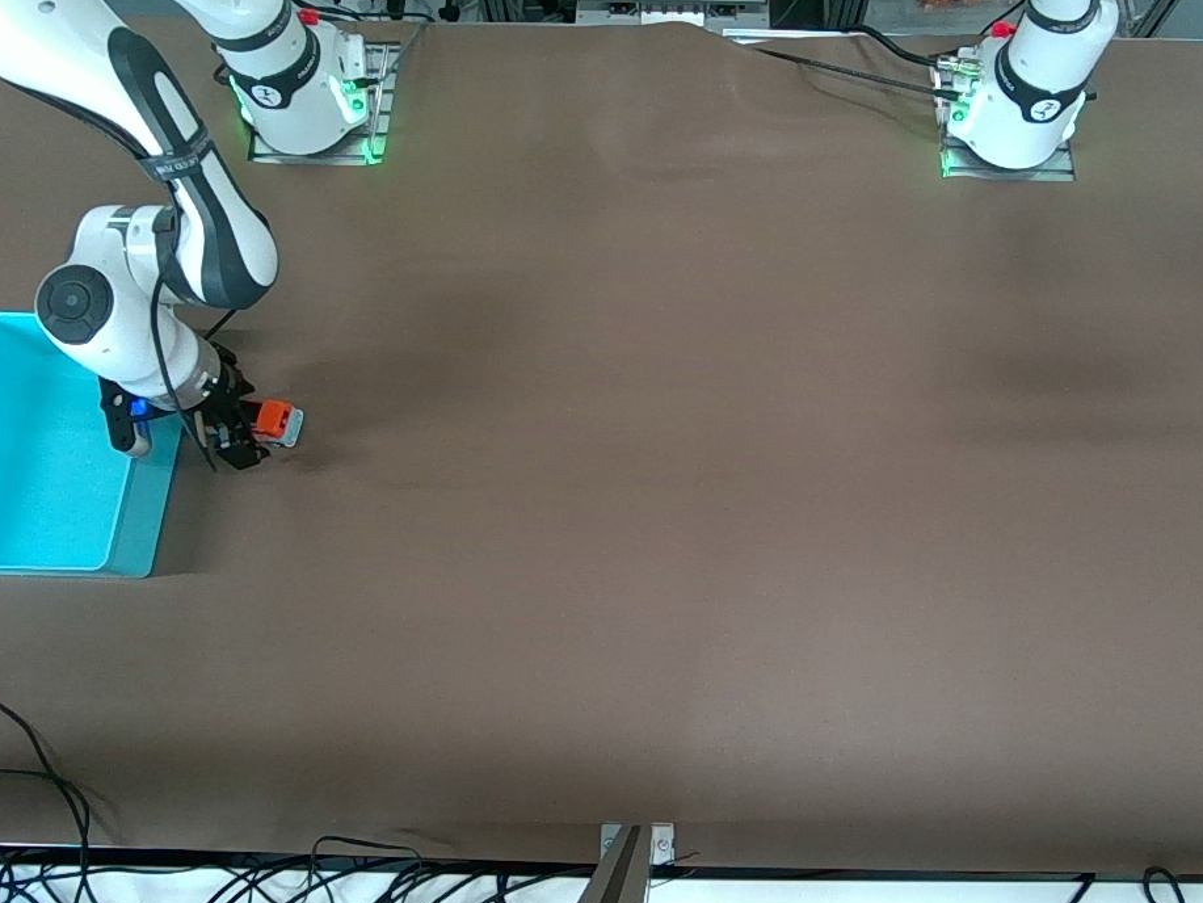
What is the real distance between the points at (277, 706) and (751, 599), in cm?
57.4
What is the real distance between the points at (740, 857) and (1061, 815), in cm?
36.8
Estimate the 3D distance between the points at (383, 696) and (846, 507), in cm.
60.9
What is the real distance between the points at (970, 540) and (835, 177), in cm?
55.0
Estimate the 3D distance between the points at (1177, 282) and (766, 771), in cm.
87.2
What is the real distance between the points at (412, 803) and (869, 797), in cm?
51.9
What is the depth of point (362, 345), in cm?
115.6
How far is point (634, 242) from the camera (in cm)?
120.9
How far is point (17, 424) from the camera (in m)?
1.122
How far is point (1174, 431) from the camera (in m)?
1.119
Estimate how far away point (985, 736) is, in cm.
99.7
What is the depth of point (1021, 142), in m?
1.206
